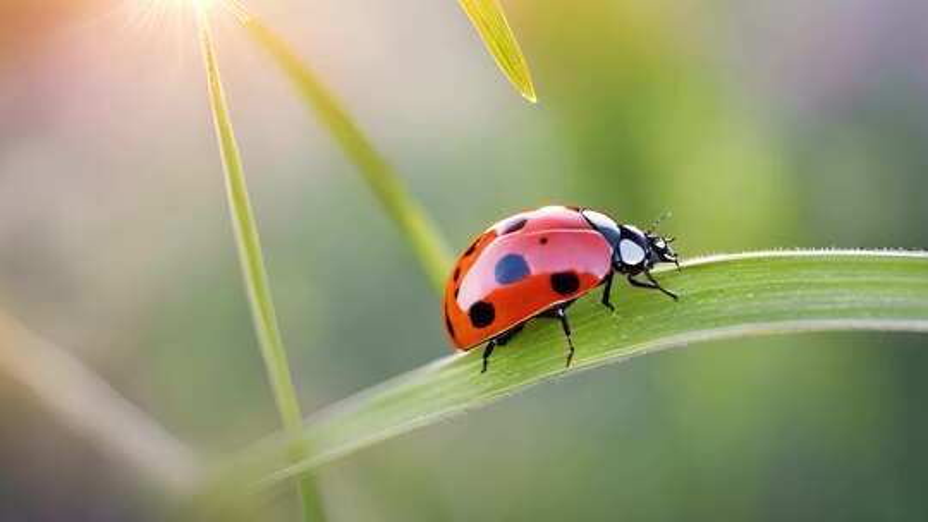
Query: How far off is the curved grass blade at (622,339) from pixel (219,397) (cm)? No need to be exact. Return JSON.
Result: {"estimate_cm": 2}
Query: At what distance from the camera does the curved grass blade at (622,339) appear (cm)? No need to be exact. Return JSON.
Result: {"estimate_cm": 5}
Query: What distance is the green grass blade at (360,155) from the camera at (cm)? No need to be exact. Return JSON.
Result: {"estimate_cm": 6}
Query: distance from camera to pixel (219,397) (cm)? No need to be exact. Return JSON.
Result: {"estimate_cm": 7}
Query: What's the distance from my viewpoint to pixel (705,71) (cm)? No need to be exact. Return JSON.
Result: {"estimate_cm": 8}
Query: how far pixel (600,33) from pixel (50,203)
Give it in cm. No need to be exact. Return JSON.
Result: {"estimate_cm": 3}
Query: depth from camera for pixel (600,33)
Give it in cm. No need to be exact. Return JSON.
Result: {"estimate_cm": 8}
